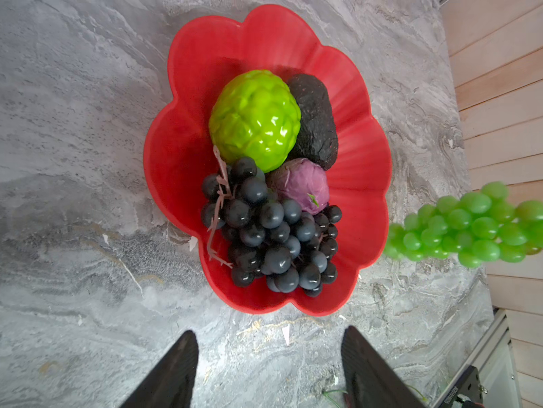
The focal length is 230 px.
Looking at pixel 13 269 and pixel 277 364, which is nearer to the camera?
pixel 13 269

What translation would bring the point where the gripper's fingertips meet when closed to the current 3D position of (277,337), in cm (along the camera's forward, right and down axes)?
(13.6, 0.8, 7.4)

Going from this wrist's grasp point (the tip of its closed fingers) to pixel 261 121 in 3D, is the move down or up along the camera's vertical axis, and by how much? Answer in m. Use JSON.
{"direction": "up", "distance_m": 0.106}

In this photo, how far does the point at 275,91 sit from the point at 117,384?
0.224m

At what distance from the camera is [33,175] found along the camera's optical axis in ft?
0.488

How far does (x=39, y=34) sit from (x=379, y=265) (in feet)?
1.319

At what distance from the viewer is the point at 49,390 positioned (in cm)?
14.1

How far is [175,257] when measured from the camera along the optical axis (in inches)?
7.39

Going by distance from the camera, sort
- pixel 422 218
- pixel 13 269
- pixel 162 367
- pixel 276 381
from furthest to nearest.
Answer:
pixel 422 218 > pixel 276 381 > pixel 13 269 > pixel 162 367

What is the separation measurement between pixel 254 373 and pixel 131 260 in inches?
5.79

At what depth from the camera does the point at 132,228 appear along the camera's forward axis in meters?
0.174

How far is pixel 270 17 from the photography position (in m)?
0.202

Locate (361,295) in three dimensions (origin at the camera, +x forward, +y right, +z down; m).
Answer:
(0.299, 0.117, 0.113)

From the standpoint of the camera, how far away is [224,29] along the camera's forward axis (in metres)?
0.178

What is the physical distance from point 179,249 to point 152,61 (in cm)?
15.0

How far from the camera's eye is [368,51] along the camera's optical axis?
0.361 metres

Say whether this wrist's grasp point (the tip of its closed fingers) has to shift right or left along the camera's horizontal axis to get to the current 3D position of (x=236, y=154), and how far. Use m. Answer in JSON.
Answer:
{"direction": "left", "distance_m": 0.025}

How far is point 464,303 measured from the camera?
452mm

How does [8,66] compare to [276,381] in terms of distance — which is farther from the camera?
[276,381]

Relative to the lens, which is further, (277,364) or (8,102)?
(277,364)

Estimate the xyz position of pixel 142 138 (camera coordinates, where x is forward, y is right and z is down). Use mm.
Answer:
(184, -105, -49)

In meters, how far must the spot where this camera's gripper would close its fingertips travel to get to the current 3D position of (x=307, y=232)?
0.093

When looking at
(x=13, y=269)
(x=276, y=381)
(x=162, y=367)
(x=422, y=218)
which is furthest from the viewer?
(x=422, y=218)

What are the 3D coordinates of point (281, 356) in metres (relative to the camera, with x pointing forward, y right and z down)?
(0.230, 0.010, 0.145)

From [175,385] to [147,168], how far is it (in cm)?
10.9

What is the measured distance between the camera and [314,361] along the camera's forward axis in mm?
249

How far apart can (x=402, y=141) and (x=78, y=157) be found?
0.427 metres
